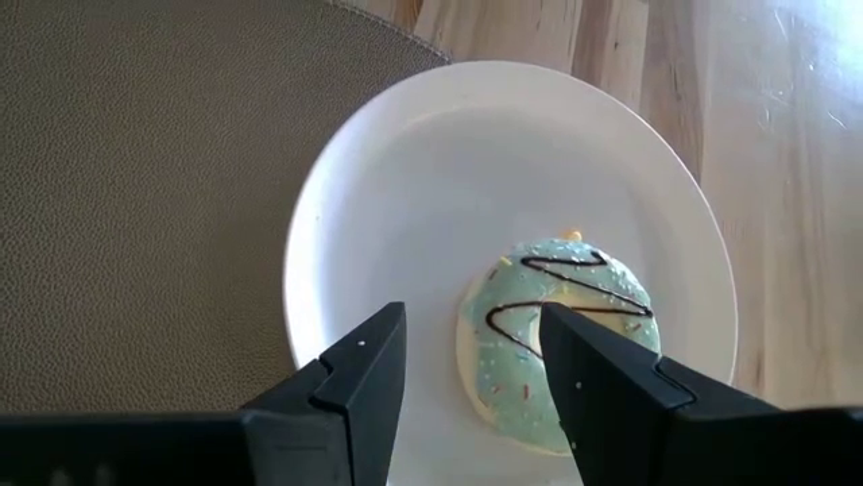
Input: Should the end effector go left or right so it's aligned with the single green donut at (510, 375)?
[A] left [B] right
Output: [B] right
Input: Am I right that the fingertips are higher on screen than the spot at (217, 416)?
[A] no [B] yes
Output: [B] yes
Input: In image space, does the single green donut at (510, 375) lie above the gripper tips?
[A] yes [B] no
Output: [B] no
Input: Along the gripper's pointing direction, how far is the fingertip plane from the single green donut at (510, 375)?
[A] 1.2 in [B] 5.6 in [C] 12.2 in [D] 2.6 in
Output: [A] 1.2 in
